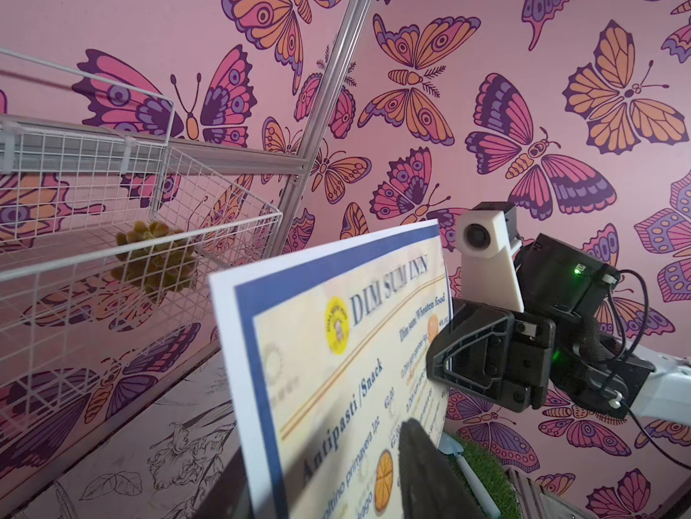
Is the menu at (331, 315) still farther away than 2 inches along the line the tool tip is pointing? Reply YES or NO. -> NO
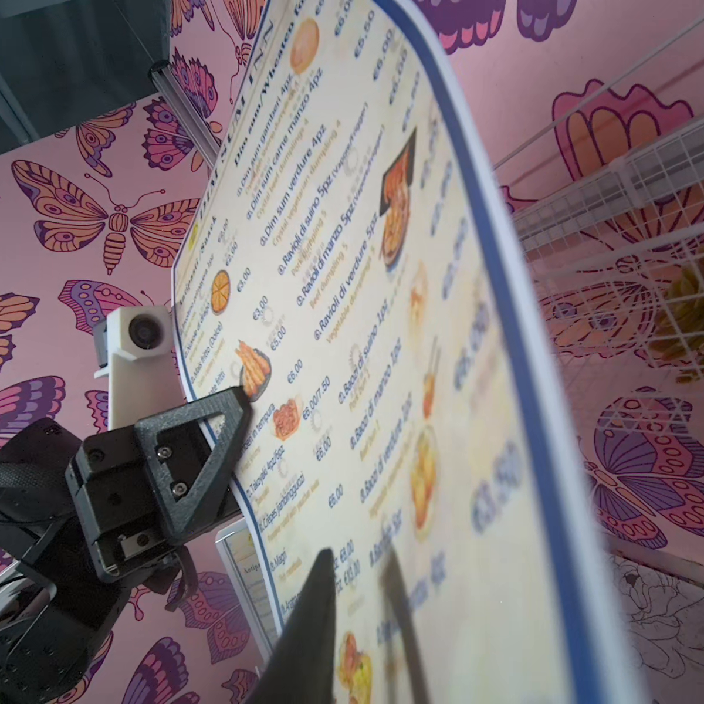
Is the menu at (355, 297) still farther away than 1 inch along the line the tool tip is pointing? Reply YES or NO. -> YES
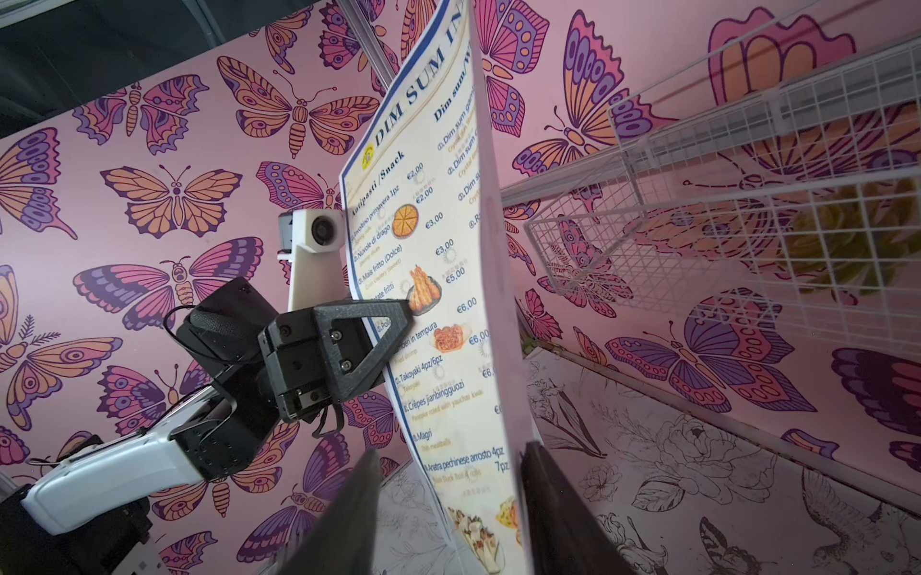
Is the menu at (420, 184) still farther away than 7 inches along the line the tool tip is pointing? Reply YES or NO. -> NO
